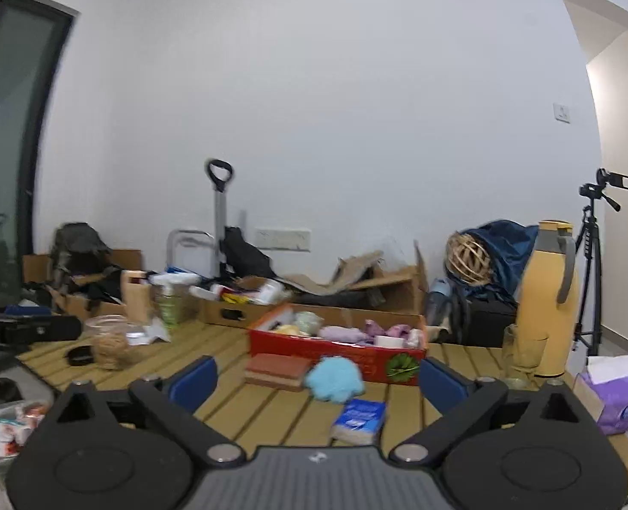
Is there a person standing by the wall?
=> No, nobody is there.
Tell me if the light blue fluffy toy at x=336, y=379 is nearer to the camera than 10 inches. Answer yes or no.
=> No.
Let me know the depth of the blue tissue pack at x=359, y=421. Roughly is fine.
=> 14 inches.
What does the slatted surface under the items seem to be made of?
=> Wood
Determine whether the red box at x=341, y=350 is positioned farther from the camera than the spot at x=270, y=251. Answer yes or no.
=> No.
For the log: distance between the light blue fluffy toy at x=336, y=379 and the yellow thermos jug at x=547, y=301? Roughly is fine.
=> 17 inches.
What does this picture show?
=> A robot gripper faces a cluttered slatted wooden surface holding boxes, a yellow jug, a blue packet and other household items against a white wall.
